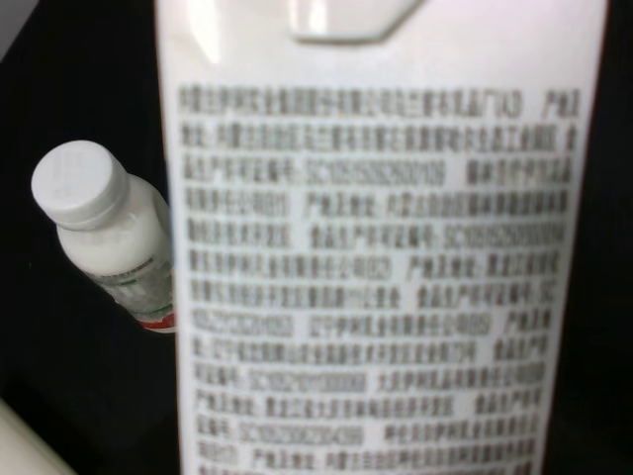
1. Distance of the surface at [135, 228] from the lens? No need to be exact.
30 cm or so.
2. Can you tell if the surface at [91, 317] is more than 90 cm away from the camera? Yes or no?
No
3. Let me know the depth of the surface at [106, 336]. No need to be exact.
Close to 39 cm.
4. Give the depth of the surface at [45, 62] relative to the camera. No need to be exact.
Somewhere near 51 cm.
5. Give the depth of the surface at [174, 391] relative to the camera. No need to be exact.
Somewhere near 37 cm.
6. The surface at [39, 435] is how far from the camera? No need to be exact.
Approximately 37 cm.
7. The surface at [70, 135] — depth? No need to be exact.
Roughly 47 cm.
